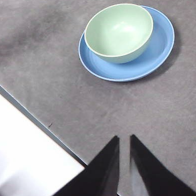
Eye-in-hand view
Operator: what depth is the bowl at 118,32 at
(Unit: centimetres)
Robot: 48.2
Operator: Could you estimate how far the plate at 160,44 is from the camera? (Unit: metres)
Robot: 0.446
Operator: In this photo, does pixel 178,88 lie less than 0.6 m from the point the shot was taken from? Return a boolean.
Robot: true
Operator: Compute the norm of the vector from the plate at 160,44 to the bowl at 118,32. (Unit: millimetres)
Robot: 95
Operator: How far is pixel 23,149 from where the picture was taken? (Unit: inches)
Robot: 17.1
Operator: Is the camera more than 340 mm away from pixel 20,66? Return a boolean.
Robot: true
